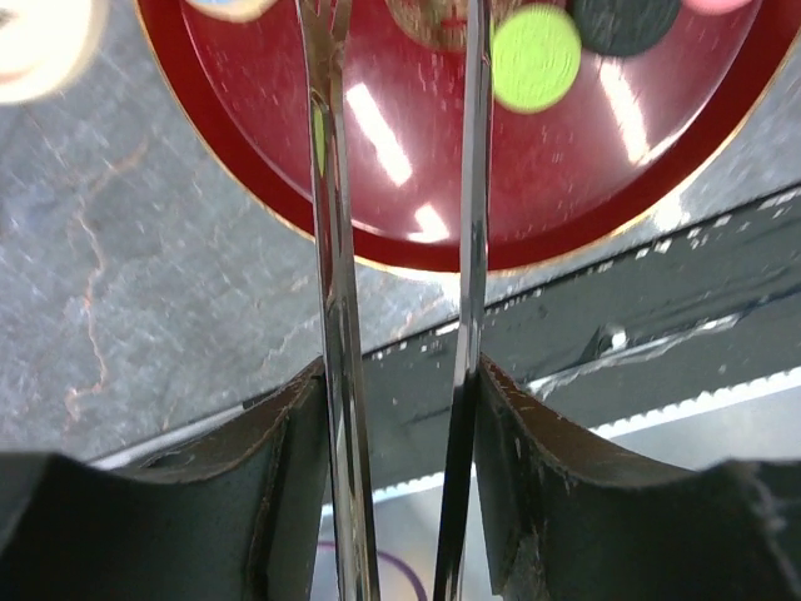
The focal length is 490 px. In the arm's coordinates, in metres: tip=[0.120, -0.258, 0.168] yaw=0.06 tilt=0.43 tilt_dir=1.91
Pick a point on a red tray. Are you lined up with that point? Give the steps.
Red tray: pixel (582, 165)
Going straight down, the gripper lands at: (436, 220)
Gap right in the picture ≈ 0.078 m
Gap up in the picture ≈ 0.033 m
Picture right, in the arm's axes = (cos(yaw), sin(yaw)) = (cos(0.06), sin(0.06)) = (0.998, 0.060)
Picture up, in the arm's axes = (-sin(yaw), cos(yaw)) = (-0.060, 0.998)
Move = gap right × picture right + gap up × picture up = 0.078 × (0.998, 0.060) + 0.033 × (-0.060, 0.998) = (0.076, 0.038) m
Target = tip + move = (0.120, -0.258) + (0.076, 0.038) = (0.196, -0.220) m
Length of the move = √(0.076² + 0.038²) = 0.085 m
Lined up (within 0.02 m)? 0.085 ≥ 0.02, so no
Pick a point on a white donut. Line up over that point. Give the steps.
White donut: pixel (48, 36)
Going straight down, the gripper lands at: (436, 220)
Gap right in the picture ≈ -0.209 m
Gap up in the picture ≈ 0.098 m
Picture right, in the arm's axes = (cos(yaw), sin(yaw)) = (cos(0.06), sin(0.06)) = (0.998, 0.060)
Picture up, in the arm's axes = (-sin(yaw), cos(yaw)) = (-0.060, 0.998)
Move = gap right × picture right + gap up × picture up = -0.209 × (0.998, 0.060) + 0.098 × (-0.060, 0.998) = (-0.214, 0.085) m
Target = tip + move = (0.120, -0.258) + (-0.214, 0.085) = (-0.094, -0.173) m
Length of the move = √((-0.214)² + 0.085²) = 0.230 m
Lined up before moving (within 0.02 m)? 0.230 ≥ 0.02, so no
